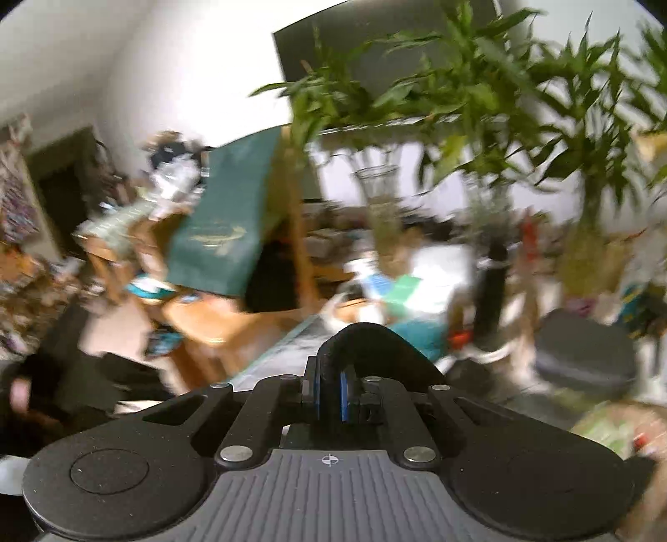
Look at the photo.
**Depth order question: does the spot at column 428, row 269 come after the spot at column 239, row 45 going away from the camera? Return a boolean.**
False

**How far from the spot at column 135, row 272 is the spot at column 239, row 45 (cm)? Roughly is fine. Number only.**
133

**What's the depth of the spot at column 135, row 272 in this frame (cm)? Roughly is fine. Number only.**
145

